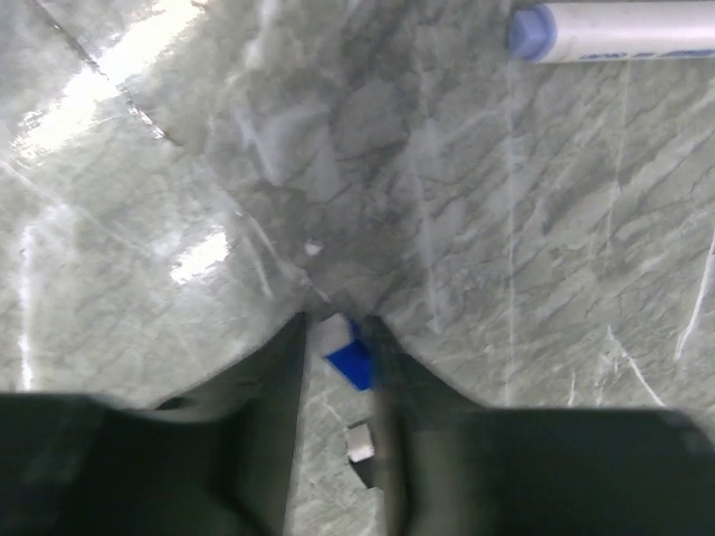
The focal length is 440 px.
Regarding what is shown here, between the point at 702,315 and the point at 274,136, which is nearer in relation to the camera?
the point at 274,136

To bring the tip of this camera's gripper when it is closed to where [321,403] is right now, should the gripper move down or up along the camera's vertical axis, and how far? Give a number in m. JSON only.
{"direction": "down", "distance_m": 0.036}

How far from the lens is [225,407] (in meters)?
0.071

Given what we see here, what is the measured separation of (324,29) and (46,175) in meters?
0.081

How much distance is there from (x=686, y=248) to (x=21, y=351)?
235 millimetres

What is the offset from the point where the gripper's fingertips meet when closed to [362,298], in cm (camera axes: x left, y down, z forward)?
(-0.8, -0.8, 0.1)

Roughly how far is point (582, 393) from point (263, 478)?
0.171 metres

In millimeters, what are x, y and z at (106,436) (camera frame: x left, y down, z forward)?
(21, 14, 37)

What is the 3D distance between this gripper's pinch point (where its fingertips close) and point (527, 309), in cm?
7.3

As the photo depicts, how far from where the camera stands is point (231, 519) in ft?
0.229

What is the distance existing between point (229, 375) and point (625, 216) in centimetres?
13.7

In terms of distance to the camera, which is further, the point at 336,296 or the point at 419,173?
the point at 336,296

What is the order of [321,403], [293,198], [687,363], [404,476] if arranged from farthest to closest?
[687,363] > [321,403] > [293,198] > [404,476]

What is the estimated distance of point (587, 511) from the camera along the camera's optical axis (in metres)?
0.029

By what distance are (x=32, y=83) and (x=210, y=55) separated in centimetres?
4.2

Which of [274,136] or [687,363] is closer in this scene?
[274,136]

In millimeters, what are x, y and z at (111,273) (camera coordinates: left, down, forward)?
(74, 1, 131)

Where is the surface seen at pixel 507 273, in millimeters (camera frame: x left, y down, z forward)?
(-53, 1, 154)

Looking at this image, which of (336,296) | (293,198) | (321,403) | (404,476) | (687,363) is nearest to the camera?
(404,476)

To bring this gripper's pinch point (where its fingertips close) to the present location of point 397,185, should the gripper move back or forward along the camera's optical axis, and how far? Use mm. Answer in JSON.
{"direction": "back", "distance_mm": 20}

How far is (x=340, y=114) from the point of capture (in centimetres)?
11.6

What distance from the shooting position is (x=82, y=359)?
0.483ft

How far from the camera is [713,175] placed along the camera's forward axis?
0.471ft

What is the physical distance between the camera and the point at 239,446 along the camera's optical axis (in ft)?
0.211

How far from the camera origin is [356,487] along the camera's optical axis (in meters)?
0.215

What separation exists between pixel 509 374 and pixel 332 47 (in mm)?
144

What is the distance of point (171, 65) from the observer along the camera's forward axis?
4.08 inches
